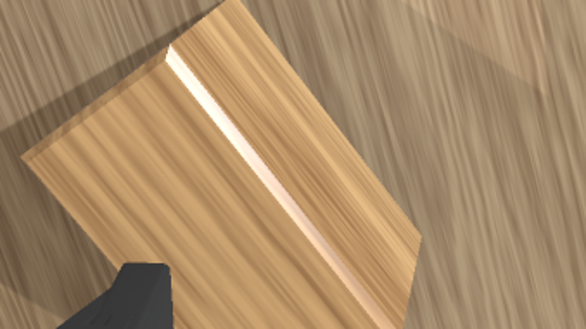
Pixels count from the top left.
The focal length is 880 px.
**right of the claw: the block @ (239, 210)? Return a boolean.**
false

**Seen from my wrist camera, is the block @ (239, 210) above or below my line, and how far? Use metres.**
up by 0.012 m

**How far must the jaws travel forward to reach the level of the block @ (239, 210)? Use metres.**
approximately 0.008 m

